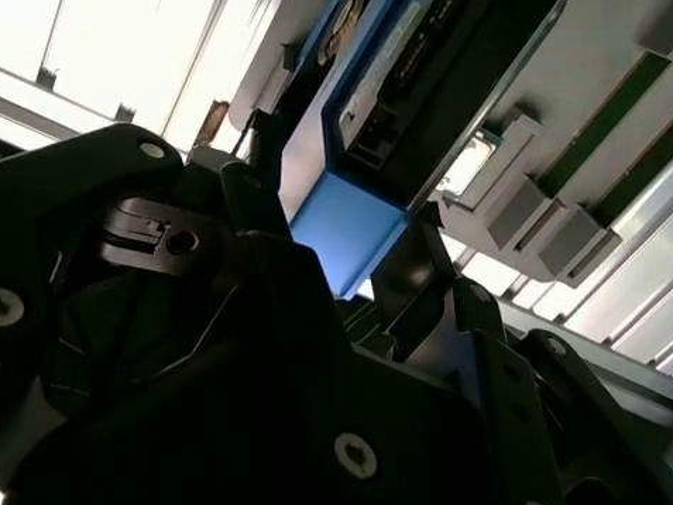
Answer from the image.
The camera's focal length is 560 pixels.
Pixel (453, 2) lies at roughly 108 mm from the camera.
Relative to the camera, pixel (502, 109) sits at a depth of 267 mm.
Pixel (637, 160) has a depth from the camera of 287 mm.
